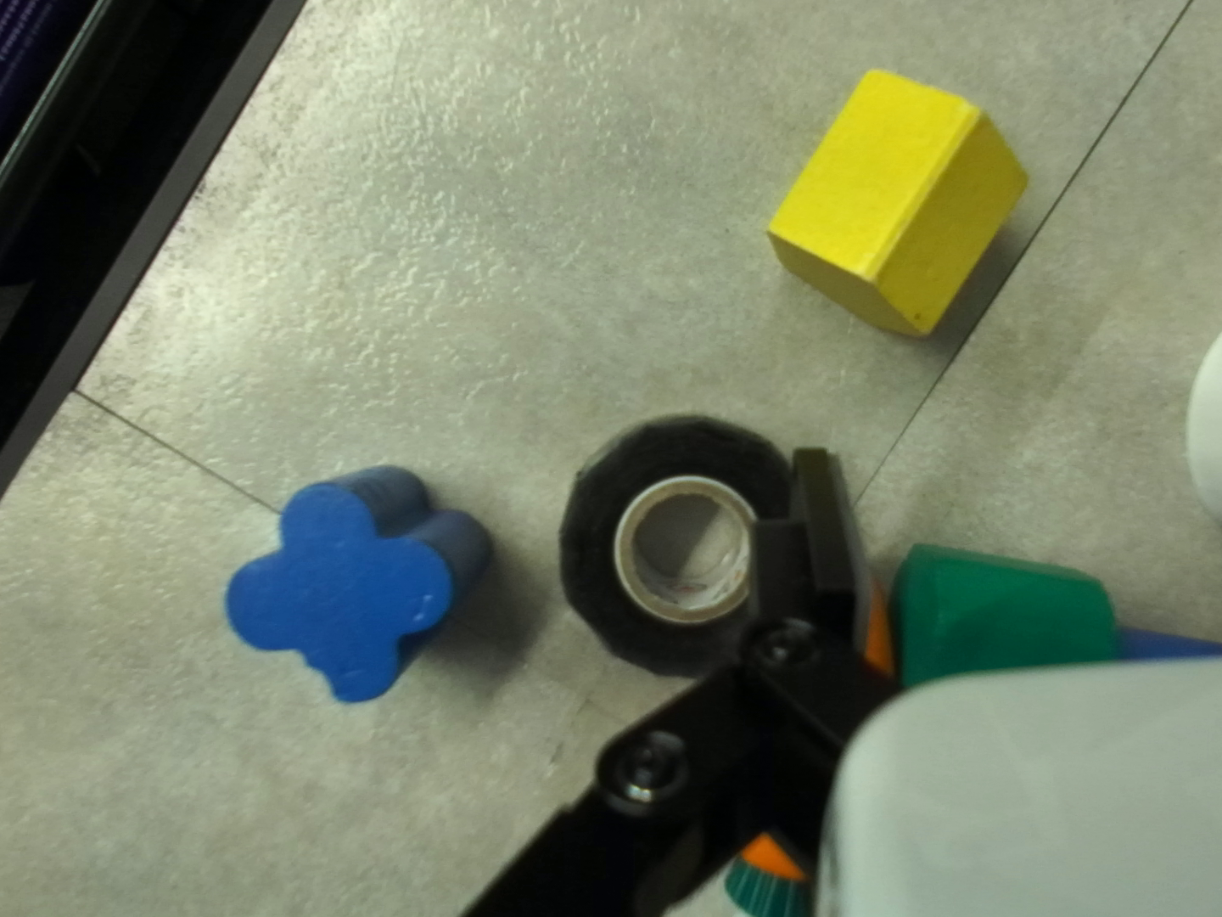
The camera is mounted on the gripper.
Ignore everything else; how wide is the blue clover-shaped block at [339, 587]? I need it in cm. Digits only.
3.6
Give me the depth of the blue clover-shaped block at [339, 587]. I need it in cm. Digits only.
17.7
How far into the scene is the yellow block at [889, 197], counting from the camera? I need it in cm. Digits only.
18.0
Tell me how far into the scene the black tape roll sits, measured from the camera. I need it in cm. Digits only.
19.0
